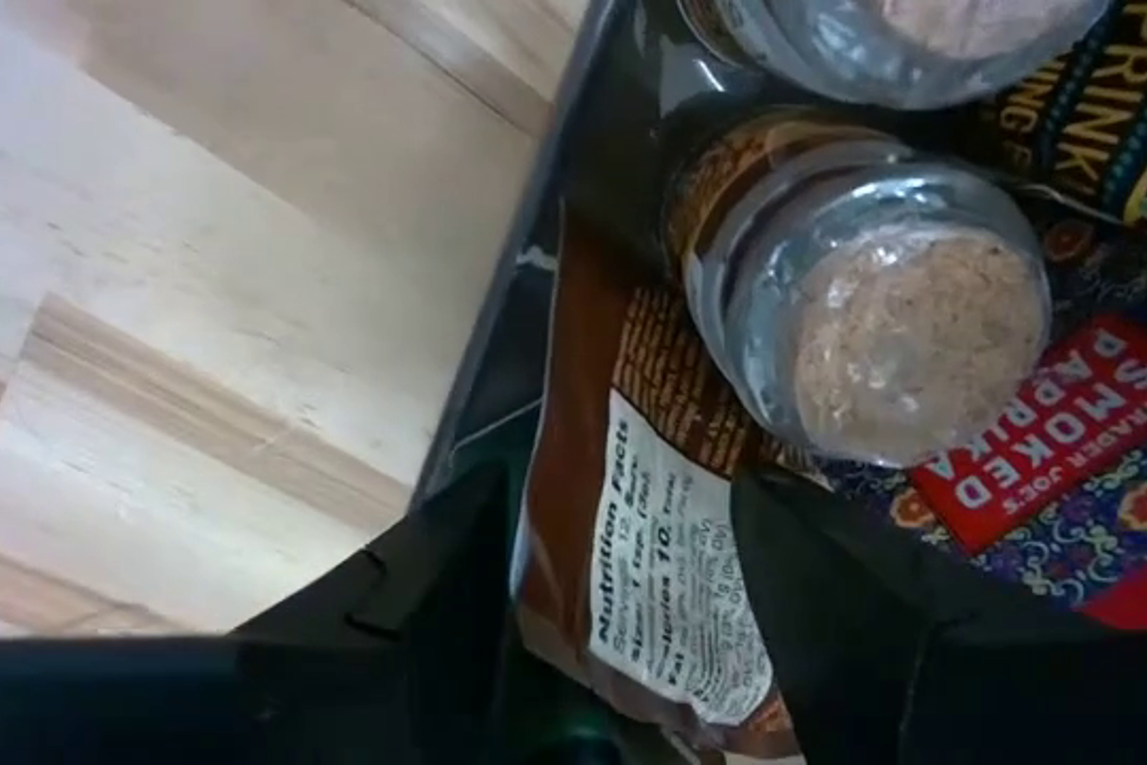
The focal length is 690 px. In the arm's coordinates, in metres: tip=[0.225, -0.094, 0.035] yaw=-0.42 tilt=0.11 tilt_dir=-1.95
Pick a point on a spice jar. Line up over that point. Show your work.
Spice jar: pixel (874, 287)
Going straight down, the gripper lands at: (617, 369)
Error right in the image ≈ 0.022 m
Error up in the image ≈ 0.042 m
Image right, in the arm's axes = (cos(yaw), sin(yaw)) = (cos(-0.42), sin(-0.42)) = (0.913, -0.408)
Image up, in the arm's axes = (-sin(yaw), cos(yaw)) = (0.408, 0.913)
Move = error right · image right + error up · image up = 0.022 · (0.913, -0.408) + 0.042 · (0.408, 0.913) = (0.037, 0.029) m
Target = tip + move = (0.225, -0.094) + (0.037, 0.029) = (0.262, -0.065) m
Length of the move = √(0.037² + 0.029²) = 0.047 m
Lined up already (within 0.02 m)? 0.047 ≥ 0.02, so no
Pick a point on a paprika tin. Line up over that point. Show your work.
Paprika tin: pixel (1075, 434)
Going straight down, the gripper lands at: (617, 369)
Error right in the image ≈ 0.054 m
Error up in the image ≈ 0.021 m (as if seen from straight overhead; perspective puts the point's pixel below the landing spot)
Image right, in the arm's axes = (cos(yaw), sin(yaw)) = (cos(-0.42), sin(-0.42)) = (0.913, -0.408)
Image up, in the arm's axes = (-sin(yaw), cos(yaw)) = (0.408, 0.913)
Move = error right · image right + error up · image up = 0.054 · (0.913, -0.408) + 0.021 · (0.408, 0.913) = (0.058, -0.003) m
Target = tip + move = (0.225, -0.094) + (0.058, -0.003) = (0.283, -0.097) m
Length of the move = √(0.058² + (-0.003)²) = 0.058 m
Lined up already (within 0.02 m)? 0.058 ≥ 0.02, so no
